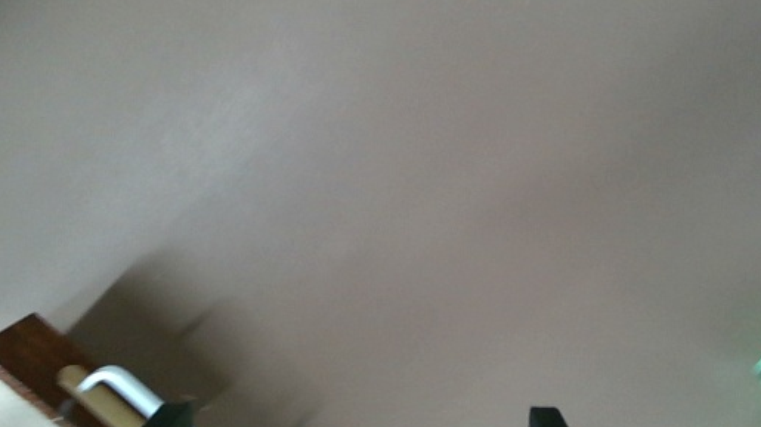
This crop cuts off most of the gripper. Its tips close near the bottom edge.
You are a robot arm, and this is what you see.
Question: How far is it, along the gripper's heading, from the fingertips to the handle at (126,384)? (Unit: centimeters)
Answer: 32.4 cm

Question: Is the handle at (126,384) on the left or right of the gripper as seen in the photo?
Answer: left

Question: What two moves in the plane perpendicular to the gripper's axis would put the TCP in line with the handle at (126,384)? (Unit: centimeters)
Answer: 23.0 cm left / 12.9 cm down

